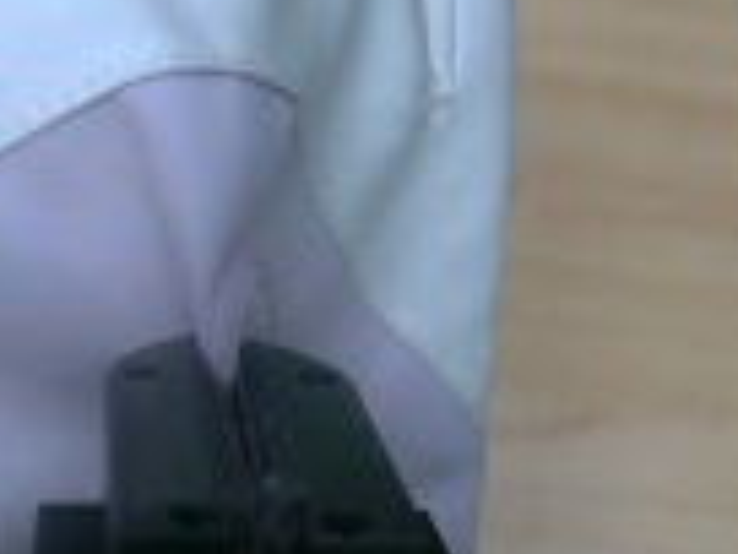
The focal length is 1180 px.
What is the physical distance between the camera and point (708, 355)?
28.3 centimetres

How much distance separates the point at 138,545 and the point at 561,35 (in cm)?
28.4

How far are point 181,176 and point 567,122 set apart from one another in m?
0.212

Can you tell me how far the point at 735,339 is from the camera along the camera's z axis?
28.8cm

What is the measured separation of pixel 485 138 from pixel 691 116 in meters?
0.162

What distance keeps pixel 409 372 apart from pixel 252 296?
0.122 ft

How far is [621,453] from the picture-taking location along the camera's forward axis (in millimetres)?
263

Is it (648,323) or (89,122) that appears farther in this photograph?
(648,323)

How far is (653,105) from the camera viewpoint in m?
0.328

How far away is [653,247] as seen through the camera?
11.80 inches

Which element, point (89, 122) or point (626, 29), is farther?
point (626, 29)

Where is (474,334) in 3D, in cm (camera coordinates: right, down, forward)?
(1.4, 0.8, 17.1)

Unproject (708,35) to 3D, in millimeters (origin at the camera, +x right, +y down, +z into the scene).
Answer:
(87, -63, 349)

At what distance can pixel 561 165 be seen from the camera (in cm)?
31.1

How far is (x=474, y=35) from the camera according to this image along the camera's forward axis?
18.5 centimetres

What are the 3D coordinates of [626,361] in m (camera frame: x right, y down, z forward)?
(0.055, 0.019, 0.278)

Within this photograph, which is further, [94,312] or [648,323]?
[648,323]

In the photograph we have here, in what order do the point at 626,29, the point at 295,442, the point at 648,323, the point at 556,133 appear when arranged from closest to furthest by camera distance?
the point at 295,442, the point at 648,323, the point at 556,133, the point at 626,29

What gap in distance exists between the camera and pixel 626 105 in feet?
1.072

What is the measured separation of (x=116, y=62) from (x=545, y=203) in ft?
0.636

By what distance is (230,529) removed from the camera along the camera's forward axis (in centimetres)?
7.8

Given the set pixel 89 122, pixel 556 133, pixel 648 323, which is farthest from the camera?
pixel 556 133
